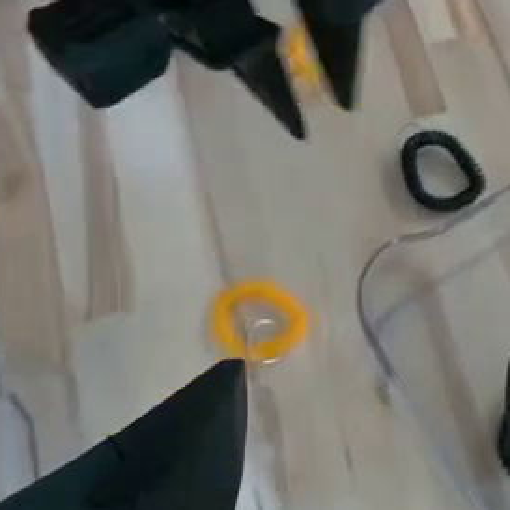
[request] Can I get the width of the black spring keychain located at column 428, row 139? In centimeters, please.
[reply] 5.5
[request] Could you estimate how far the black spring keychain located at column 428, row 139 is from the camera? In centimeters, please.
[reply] 38.7
